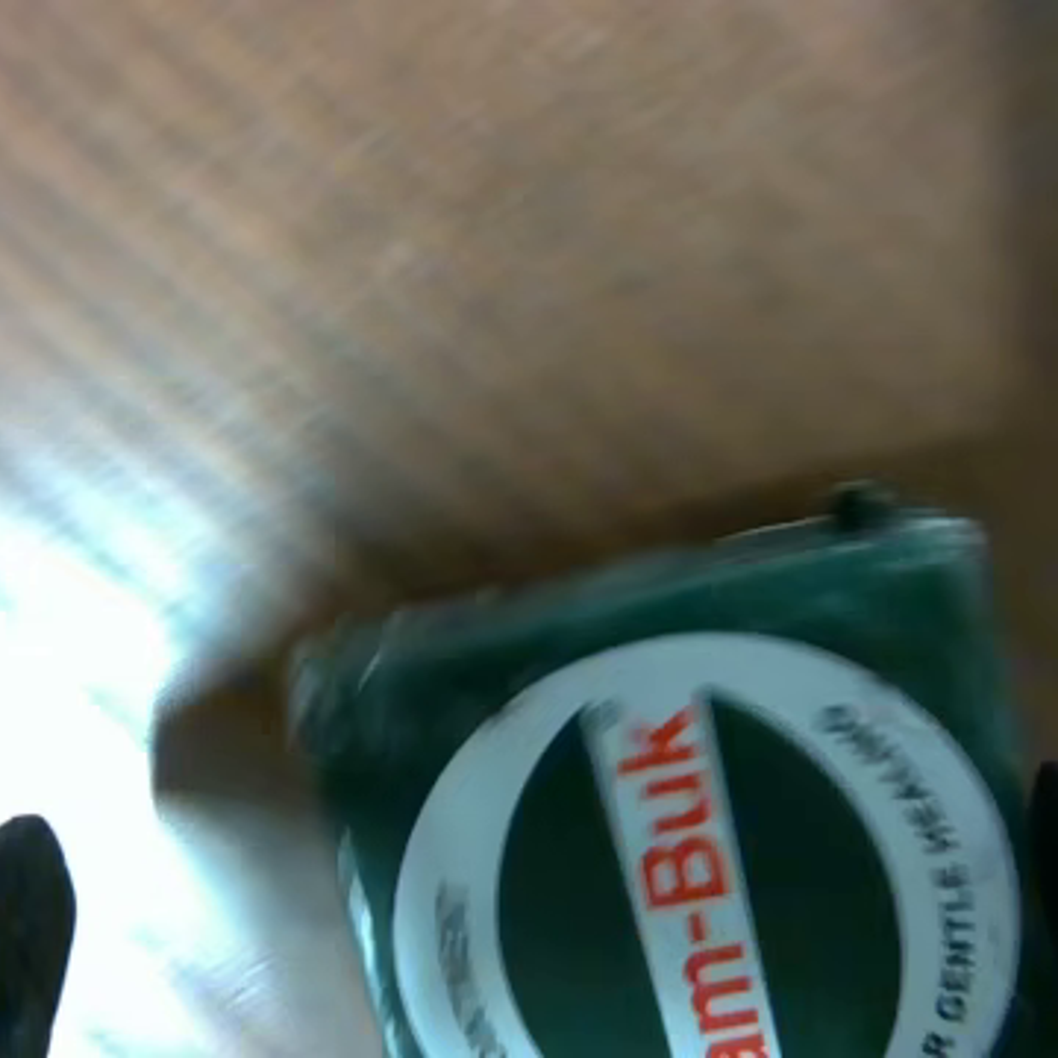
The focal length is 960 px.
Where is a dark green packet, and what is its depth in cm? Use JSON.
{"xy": [671, 762], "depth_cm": 8.5}
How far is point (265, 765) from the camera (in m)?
0.11
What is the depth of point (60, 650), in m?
0.11
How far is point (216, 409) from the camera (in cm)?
10.5
